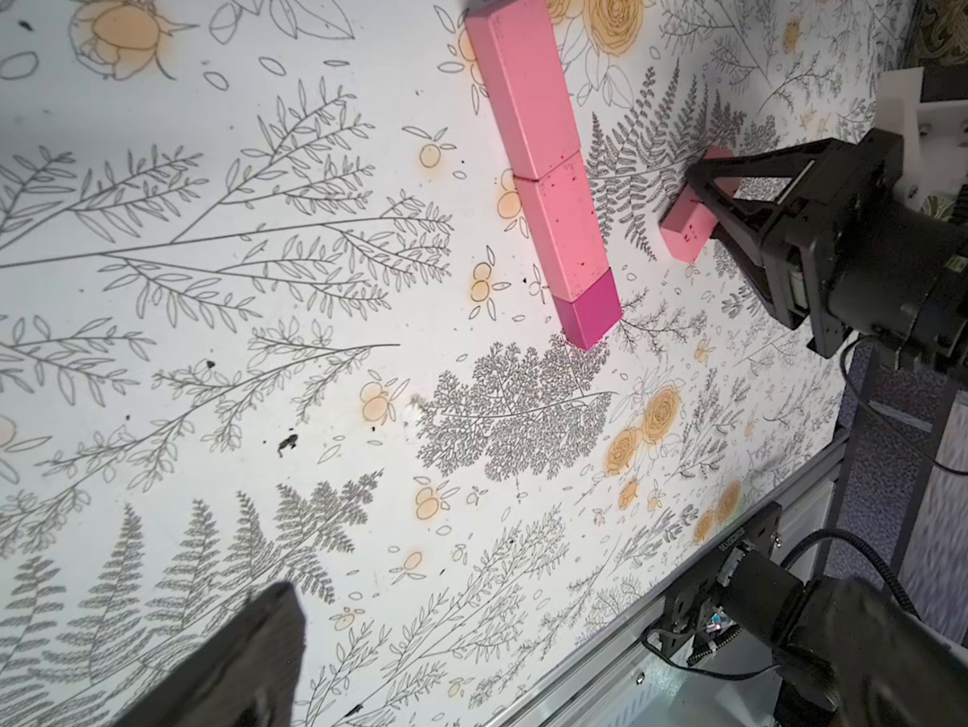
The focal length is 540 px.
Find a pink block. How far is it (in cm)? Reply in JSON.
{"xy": [517, 60], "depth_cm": 19.8}
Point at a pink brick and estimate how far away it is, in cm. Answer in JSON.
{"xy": [587, 317], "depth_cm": 26.4}
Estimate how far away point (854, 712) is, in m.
0.084
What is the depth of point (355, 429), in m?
0.209
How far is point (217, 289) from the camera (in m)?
0.164
